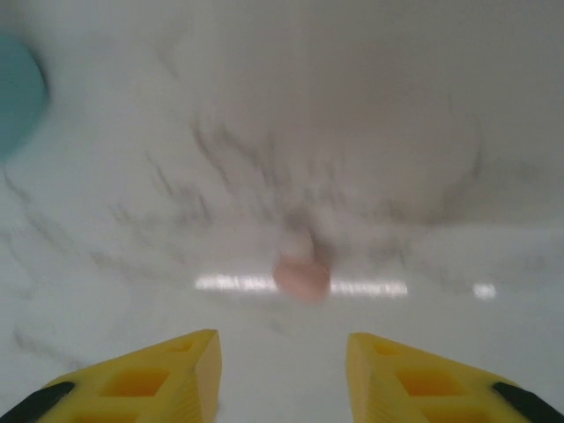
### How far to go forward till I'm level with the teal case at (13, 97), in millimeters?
roughly 54 mm

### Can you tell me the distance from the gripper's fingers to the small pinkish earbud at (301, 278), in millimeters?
roughly 30 mm

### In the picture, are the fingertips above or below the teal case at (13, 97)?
below

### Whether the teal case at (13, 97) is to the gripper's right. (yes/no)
no

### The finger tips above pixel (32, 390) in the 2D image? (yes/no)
yes

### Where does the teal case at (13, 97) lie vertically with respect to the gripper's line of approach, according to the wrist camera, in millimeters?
57 mm up

